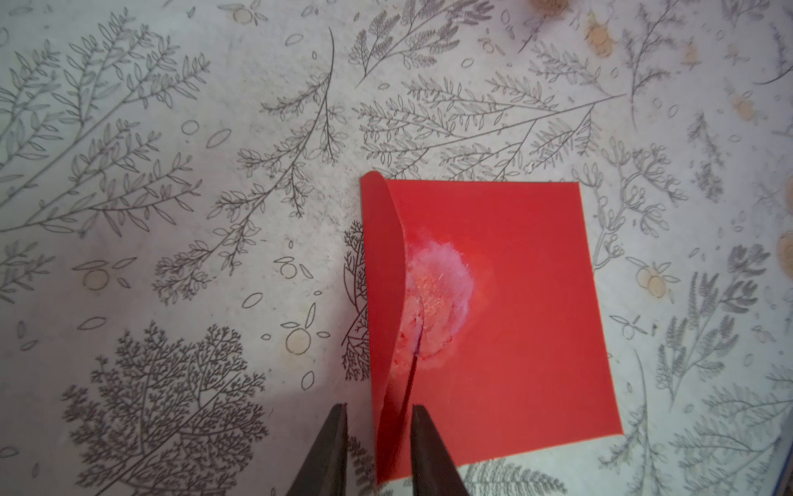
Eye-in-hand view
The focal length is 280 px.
In the pointing direction, the distance still to close between the jaws and the red envelope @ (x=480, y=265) is 4.3 cm.
From the hand camera's perspective, the red envelope is offset from the gripper centerline by 3.1 cm up.
The horizontal offset in the image from the tool tip to the red envelope is 4.0 cm right.
